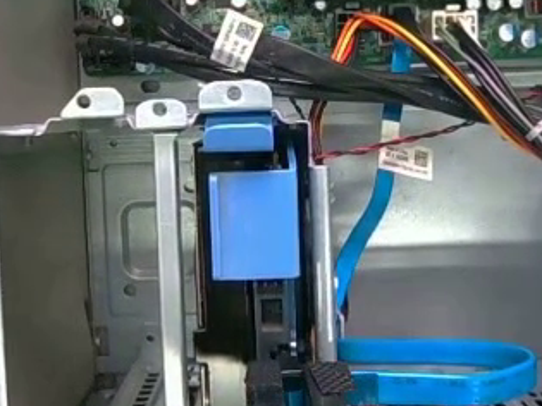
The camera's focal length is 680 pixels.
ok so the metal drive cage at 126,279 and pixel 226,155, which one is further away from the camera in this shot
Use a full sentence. Of the metal drive cage at 126,279 and pixel 226,155, the more remote from the camera is the metal drive cage at 126,279.
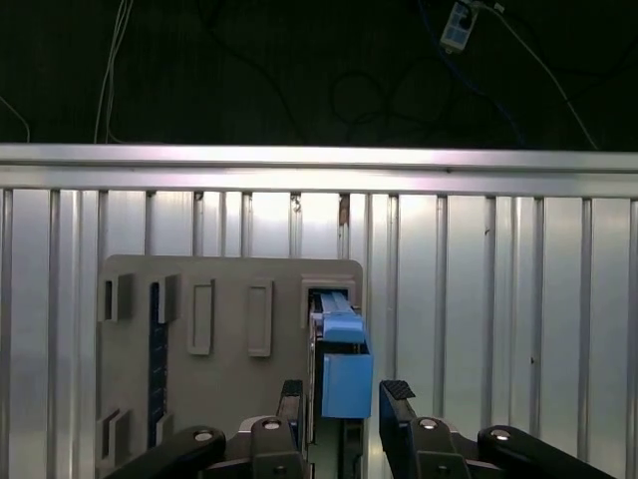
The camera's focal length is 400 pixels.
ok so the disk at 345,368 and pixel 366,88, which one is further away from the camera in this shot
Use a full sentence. Of the disk at 345,368 and pixel 366,88, the more remote from the camera is pixel 366,88.
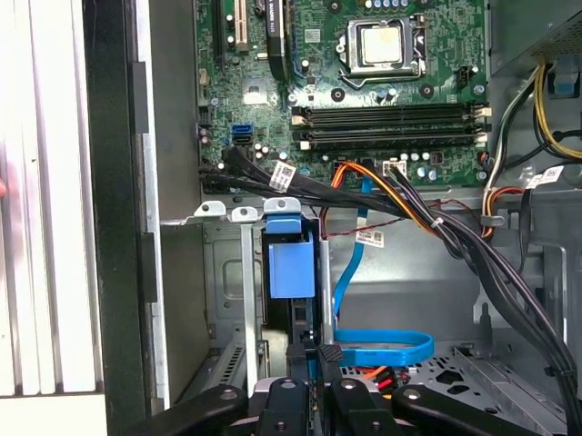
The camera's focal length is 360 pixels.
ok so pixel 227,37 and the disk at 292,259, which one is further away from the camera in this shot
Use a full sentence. Of pixel 227,37 and the disk at 292,259, the more remote from the camera is pixel 227,37.
